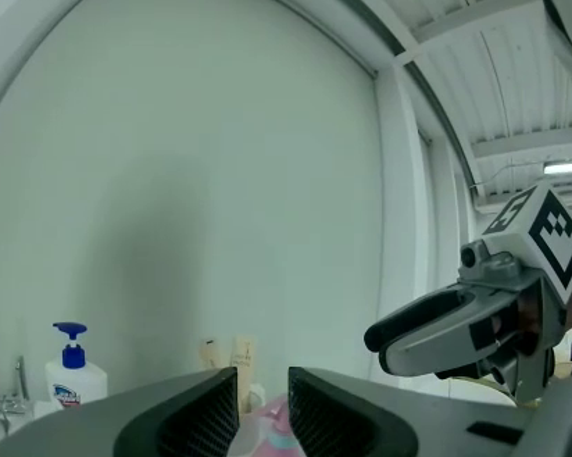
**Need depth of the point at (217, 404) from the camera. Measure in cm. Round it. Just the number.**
7

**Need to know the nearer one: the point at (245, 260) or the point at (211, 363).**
point at (211, 363)

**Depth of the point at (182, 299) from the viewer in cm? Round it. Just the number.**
45

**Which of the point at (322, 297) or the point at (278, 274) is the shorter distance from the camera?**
point at (278, 274)

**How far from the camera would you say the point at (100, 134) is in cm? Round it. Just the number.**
39

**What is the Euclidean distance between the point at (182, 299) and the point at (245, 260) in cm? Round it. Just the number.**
20

